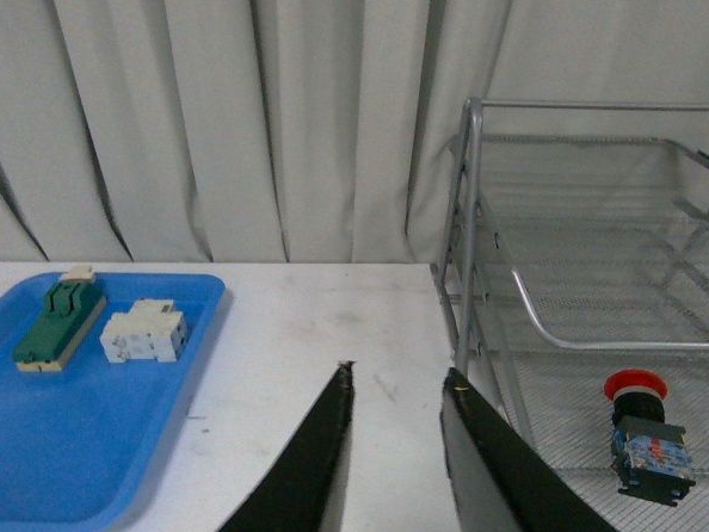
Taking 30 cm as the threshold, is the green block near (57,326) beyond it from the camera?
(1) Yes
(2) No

1

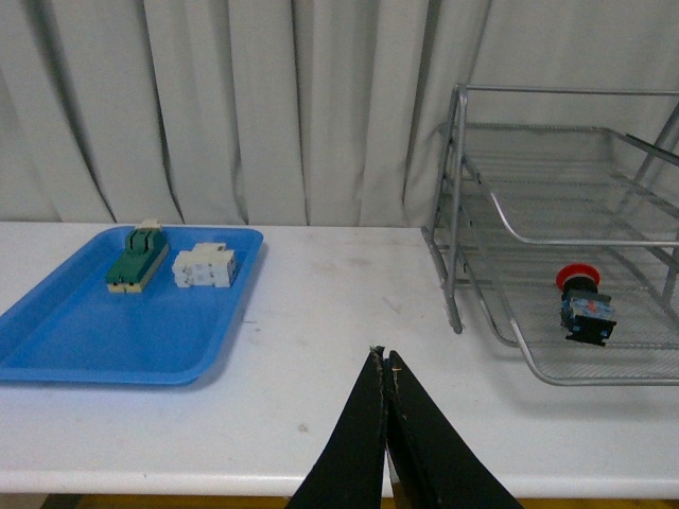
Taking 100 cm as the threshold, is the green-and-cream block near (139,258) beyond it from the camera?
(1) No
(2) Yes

1

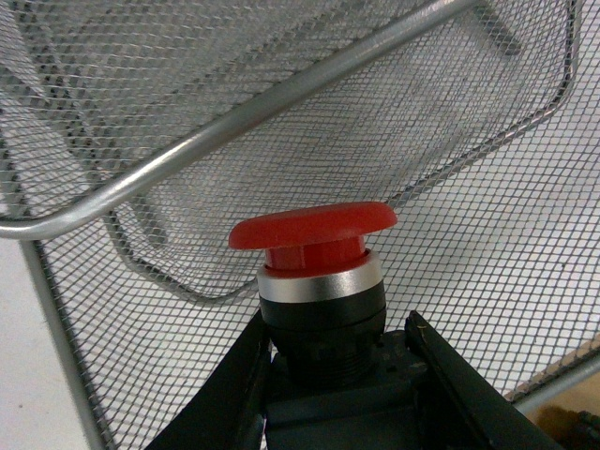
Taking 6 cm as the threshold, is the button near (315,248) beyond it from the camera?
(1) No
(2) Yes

2

